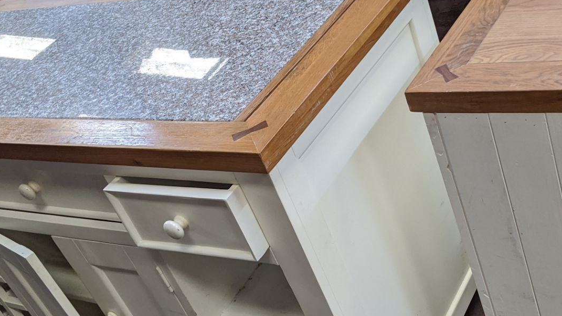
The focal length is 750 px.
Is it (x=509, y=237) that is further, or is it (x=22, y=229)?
(x=22, y=229)

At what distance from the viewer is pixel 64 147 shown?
1289 millimetres

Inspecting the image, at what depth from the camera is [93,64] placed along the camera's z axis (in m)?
1.57

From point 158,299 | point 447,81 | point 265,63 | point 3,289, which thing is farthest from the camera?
point 3,289

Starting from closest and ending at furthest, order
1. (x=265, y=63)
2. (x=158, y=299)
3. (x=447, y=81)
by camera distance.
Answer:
(x=447, y=81)
(x=265, y=63)
(x=158, y=299)

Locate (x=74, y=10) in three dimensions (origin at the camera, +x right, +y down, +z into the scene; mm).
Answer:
(-513, -368, 1945)

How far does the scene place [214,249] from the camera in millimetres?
1221

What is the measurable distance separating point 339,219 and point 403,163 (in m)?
0.28

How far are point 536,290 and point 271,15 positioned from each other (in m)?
0.72

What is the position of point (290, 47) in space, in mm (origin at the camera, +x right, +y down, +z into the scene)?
(17, -192, 1310)

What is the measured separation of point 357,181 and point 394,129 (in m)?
0.18

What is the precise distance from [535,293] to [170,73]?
2.51 feet

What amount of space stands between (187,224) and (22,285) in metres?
0.63

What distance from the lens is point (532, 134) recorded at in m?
1.03

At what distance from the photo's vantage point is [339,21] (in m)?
1.32

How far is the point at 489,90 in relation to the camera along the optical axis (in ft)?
3.32

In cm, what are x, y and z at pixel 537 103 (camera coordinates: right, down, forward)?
(35, -7, 98)

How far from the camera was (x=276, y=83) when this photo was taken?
120 centimetres

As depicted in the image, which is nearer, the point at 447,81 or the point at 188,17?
the point at 447,81

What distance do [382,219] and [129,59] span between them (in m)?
0.59

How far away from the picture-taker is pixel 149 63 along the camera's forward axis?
1.48 m

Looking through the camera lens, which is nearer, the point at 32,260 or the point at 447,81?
the point at 447,81

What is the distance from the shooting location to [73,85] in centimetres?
152
